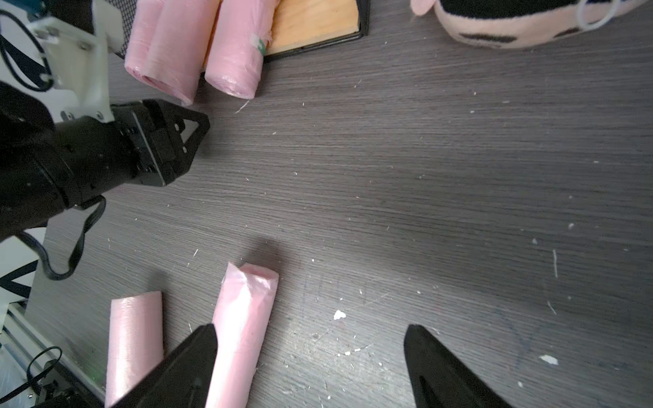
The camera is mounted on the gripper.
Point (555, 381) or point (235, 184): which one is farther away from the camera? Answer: Comparing how far point (555, 381) and point (235, 184) are from the camera, the farther is point (235, 184).
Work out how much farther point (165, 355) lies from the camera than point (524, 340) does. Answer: The depth gap between point (524, 340) and the farther point (165, 355) is 128 mm.
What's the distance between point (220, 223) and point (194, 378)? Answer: Point (194, 378) lies at a distance from point (220, 223) of about 199 mm.
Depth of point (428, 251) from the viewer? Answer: The distance between the lens and point (428, 251) is 175 mm.
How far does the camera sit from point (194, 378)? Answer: Point (194, 378) is at a depth of 80 mm.
